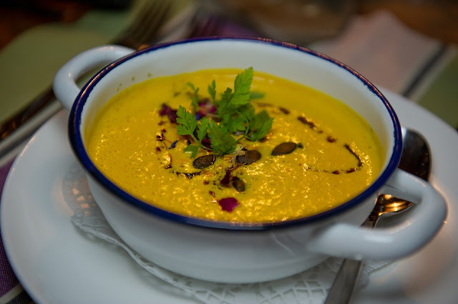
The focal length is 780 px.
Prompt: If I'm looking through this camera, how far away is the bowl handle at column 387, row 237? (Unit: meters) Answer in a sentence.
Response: The distance between the lens and the bowl handle at column 387, row 237 is 0.272m.

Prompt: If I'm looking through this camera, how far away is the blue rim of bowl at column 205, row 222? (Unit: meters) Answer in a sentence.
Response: The distance between the lens and the blue rim of bowl at column 205, row 222 is 0.267m.

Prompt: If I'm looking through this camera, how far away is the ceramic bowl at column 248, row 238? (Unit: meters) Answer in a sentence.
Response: The distance between the lens and the ceramic bowl at column 248, row 238 is 0.273m.

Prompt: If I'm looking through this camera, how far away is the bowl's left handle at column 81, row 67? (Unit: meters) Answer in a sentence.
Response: The distance between the lens and the bowl's left handle at column 81, row 67 is 0.339m.

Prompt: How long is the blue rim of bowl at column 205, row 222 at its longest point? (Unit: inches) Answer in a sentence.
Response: The longest visible dimension of the blue rim of bowl at column 205, row 222 is 4.7in.

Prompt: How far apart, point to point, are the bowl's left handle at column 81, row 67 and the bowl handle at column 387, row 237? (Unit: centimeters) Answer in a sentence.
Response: The segment joining the bowl's left handle at column 81, row 67 and the bowl handle at column 387, row 237 has a length of 15.2cm.

